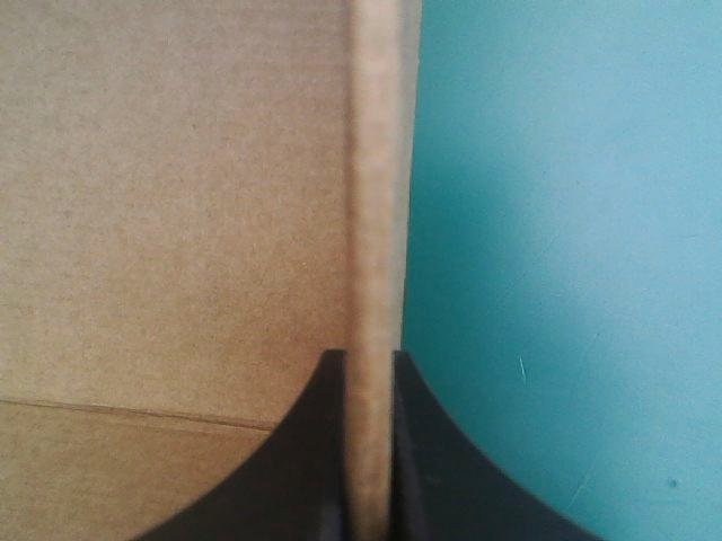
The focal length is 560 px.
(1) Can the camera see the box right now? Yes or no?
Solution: Yes
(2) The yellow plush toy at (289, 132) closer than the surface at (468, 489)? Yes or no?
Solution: This photo doesn't show any yellow plush toy.
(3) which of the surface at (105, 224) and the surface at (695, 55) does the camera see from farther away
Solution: The surface at (695, 55)
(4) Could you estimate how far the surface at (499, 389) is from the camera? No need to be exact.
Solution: Approximately 27 centimetres
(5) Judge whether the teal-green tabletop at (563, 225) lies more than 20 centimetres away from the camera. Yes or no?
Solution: Yes
